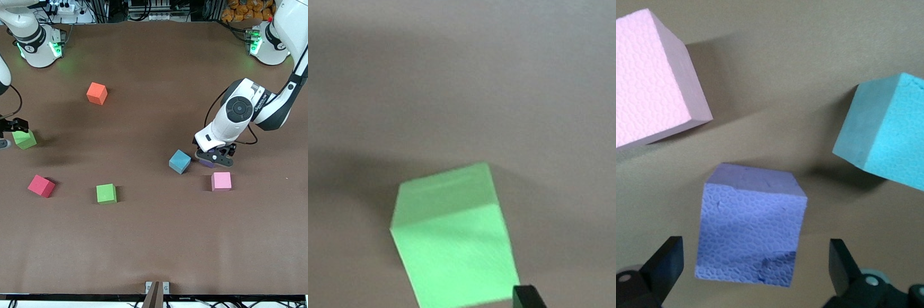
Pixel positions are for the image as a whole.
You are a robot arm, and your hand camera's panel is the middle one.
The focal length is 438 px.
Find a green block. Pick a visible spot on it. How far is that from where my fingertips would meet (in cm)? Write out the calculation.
Where the fingertips would meet: pixel (386, 292), depth ~ 16.4 cm
Green block: pixel (455, 239), depth ~ 22.4 cm
Forward = object depth - fingertip depth = 22.4 - 16.4 = 6.0 cm
Right of the fingertips ~ 3.2 cm
Down from the fingertips ~ -0.5 cm
Distance = sqrt(forward**2 + right**2 + down**2) = sqrt(6.0**2 + 3.2**2 + (-0.5)**2) = 6.8 cm
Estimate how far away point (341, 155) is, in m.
0.290
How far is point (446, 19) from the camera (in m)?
0.258
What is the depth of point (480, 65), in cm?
26.5
